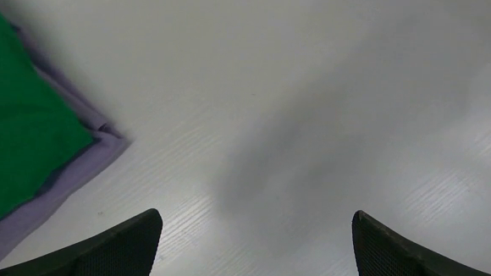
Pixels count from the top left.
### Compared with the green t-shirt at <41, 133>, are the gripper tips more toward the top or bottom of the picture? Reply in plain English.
The gripper tips are nearer the bottom of the picture than the green t-shirt at <41, 133>.

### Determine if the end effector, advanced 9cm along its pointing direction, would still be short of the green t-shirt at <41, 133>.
Yes

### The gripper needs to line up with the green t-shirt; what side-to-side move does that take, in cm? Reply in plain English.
The horizontal offset in the image from the tool tip to the green t-shirt is 20.2cm left.

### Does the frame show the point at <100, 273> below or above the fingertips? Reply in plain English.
The point at <100, 273> appears below the fingertips in the frame.

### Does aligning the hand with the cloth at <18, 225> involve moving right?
No

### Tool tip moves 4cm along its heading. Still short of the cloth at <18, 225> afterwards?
Yes

